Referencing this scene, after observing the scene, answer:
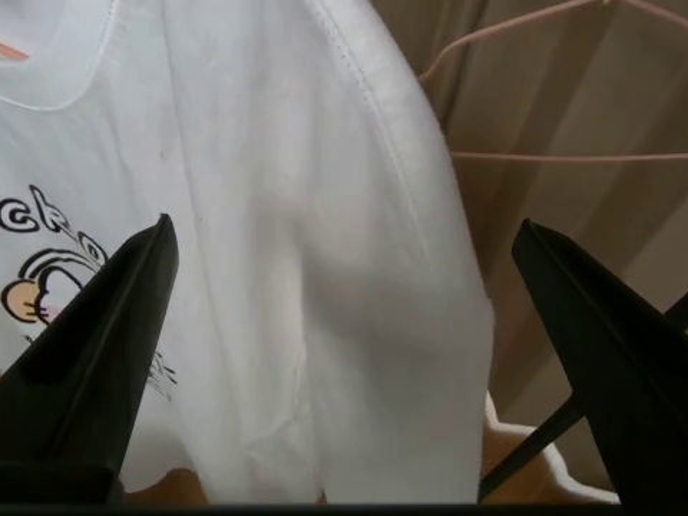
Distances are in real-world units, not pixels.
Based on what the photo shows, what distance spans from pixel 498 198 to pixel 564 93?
0.243m

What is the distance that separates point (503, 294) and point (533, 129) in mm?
403

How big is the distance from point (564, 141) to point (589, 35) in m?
0.167

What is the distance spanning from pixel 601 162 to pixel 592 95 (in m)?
0.111

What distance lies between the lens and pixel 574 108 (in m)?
0.749

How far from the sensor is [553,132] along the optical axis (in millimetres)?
791

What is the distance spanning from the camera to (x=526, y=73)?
2.532 ft

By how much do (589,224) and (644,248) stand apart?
91 mm

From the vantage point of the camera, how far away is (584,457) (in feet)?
3.828

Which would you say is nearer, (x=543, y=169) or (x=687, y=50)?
(x=687, y=50)

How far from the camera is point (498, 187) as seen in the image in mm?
927

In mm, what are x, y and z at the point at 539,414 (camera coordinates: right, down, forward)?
(505, 407, 1216)

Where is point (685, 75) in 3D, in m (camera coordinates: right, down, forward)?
(0.452, -0.242, 0.632)

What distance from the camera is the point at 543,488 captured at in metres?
1.224

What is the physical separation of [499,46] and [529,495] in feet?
3.482

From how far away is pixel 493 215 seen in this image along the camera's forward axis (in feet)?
3.188

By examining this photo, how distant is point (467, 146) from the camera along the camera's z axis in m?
0.920

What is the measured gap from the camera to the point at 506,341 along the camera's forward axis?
114.0 cm

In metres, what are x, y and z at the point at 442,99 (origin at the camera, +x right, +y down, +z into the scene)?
(0.186, -0.301, 0.888)
